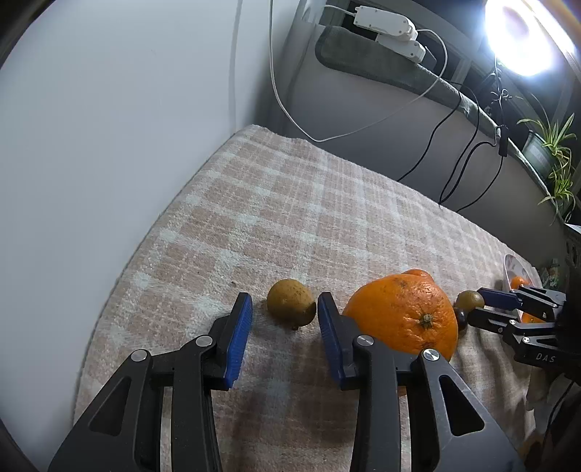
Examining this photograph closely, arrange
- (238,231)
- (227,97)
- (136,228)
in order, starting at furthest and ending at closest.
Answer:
(227,97), (238,231), (136,228)

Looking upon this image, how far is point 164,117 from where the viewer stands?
113 millimetres

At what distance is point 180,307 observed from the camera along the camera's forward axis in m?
0.118

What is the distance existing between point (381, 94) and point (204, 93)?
0.335m

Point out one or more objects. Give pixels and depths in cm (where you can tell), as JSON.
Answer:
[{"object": "small yellow-brown fruit", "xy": [290, 303], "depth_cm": 11.7}, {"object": "large orange", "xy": [402, 316], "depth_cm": 9.3}, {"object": "bright lamp", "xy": [522, 32]}]

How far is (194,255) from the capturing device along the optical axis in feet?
0.472

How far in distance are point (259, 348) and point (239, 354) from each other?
1.46 inches

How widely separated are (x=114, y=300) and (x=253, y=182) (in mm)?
157

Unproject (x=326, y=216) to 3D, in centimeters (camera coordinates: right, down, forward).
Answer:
(3.7, -2.3, 20.4)

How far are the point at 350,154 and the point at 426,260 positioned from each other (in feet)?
0.981

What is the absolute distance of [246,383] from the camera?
101mm

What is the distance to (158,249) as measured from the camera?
0.453ft

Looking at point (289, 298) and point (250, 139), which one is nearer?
point (289, 298)

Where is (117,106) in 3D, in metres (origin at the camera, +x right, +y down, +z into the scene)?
(-0.082, -0.065, 0.069)

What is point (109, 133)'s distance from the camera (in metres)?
0.073

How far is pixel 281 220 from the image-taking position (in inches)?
7.31

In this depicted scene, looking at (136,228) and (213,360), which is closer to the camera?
(213,360)

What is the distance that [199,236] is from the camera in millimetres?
154
